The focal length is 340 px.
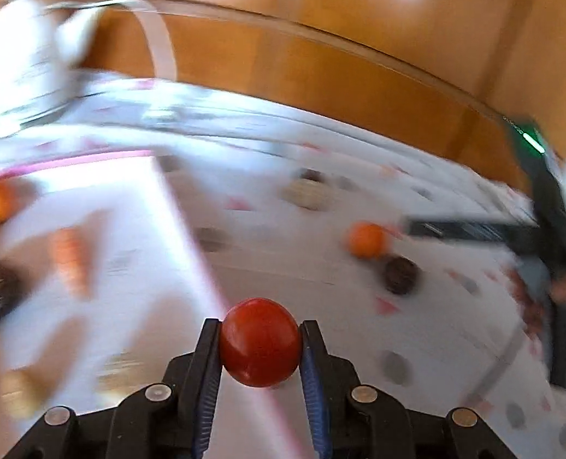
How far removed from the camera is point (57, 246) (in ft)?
0.640

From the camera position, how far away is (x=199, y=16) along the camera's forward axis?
40.5 cm

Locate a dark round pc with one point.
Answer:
[400,274]

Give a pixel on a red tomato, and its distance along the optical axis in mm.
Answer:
(260, 343), 101 mm

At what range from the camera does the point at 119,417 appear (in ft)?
0.191

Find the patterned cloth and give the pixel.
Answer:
(453, 325)

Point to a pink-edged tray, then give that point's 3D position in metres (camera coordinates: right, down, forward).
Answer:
(186,238), at (-0.067, 0.006, 0.226)

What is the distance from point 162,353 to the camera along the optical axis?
0.604 ft

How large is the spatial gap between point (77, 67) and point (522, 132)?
1.905 ft

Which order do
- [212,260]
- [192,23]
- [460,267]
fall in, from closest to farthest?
[212,260] → [460,267] → [192,23]

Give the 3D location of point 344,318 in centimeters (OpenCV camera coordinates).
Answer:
(4.9, 7.0, 25.8)

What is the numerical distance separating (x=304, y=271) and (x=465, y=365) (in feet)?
0.578

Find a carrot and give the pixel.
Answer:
(72, 261)

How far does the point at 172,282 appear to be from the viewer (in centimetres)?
22.6

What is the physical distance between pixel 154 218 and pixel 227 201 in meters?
0.076

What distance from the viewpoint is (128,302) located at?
20.2cm

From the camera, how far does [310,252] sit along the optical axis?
30.7 centimetres

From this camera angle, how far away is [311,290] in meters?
0.269

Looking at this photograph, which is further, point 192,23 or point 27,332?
point 192,23

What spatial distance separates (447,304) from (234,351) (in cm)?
28.7

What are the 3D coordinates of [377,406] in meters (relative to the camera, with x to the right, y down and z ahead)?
(0.023, 0.041, 0.068)

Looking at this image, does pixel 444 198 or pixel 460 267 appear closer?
pixel 460 267
